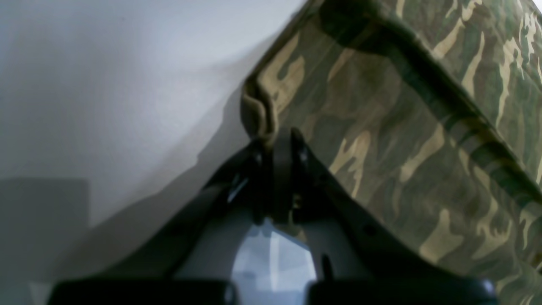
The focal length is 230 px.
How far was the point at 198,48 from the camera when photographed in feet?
0.40

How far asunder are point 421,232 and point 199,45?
0.19 meters

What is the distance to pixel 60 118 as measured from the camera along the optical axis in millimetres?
96

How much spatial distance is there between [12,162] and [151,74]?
2.53 inches

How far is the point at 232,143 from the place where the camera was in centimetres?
12.3

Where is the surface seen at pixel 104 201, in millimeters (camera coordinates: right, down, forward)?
(-75, 20, 100)

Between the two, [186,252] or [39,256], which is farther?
[39,256]

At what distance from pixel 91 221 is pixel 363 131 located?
0.16 metres

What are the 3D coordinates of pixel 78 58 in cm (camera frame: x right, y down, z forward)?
(-8.7, -4.2, 9.9)

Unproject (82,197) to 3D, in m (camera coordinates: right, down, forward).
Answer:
(-0.083, 0.018, 0.097)

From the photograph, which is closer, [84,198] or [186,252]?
[186,252]

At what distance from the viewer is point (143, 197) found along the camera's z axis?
10.4cm

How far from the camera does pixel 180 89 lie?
11.5cm

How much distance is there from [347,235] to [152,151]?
0.09 m

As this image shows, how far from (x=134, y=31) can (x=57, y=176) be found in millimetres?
74

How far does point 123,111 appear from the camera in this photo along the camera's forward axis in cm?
10.6

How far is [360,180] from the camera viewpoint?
0.498 ft

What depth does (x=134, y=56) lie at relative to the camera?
110mm

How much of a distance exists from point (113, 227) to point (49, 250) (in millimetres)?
23

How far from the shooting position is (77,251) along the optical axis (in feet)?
0.31
